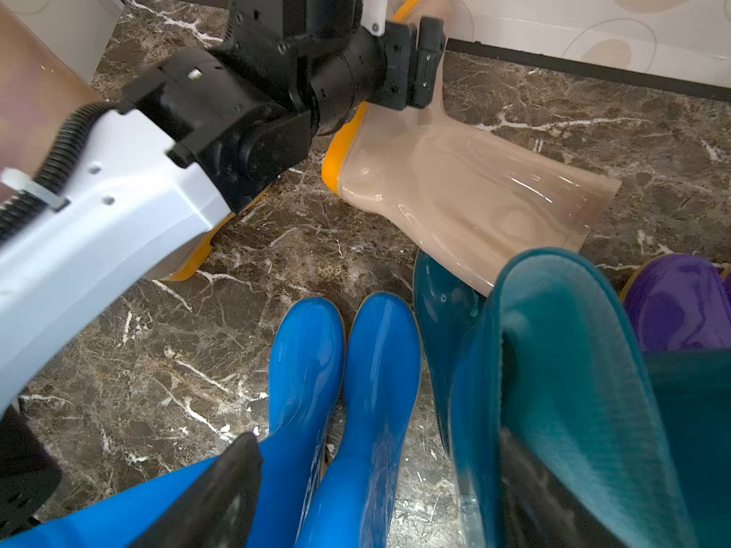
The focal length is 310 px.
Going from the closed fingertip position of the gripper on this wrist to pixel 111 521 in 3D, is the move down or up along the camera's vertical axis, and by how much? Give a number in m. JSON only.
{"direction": "down", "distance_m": 0.045}

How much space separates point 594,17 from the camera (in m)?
0.356

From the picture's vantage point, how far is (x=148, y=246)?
164mm

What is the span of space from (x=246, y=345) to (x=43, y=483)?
20.6 cm

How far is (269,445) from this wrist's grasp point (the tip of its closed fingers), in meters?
0.187

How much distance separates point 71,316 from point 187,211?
2.82 inches

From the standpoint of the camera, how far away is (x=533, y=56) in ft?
1.338

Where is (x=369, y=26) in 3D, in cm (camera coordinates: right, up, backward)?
(0.3, 16.1, -21.2)

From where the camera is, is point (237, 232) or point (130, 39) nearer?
point (237, 232)

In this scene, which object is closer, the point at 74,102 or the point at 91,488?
the point at 74,102

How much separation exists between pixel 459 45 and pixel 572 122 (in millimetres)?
182

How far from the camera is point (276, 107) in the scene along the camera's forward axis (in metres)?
0.177

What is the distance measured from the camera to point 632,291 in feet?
1.009

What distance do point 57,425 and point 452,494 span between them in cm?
50.4

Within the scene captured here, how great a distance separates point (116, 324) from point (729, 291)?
0.709 meters

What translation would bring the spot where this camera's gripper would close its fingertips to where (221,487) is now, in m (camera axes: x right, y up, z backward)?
(-0.038, 0.002, 0.020)

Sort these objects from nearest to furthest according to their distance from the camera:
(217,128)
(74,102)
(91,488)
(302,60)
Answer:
1. (217,128)
2. (302,60)
3. (74,102)
4. (91,488)

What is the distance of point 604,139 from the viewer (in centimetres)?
36.0

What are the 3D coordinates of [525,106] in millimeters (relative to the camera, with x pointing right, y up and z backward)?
(204, 198, -382)

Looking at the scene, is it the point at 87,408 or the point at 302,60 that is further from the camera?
the point at 87,408

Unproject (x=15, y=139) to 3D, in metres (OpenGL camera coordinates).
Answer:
(-0.239, 0.086, -0.216)

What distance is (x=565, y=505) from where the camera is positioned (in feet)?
0.203

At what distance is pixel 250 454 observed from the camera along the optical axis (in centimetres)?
9.2

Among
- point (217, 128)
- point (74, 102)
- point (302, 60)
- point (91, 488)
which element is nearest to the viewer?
point (217, 128)

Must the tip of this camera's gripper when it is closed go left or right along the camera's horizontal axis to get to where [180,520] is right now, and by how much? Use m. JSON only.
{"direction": "left", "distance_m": 0.041}

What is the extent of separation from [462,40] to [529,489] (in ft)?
1.691

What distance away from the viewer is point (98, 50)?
21.58 inches
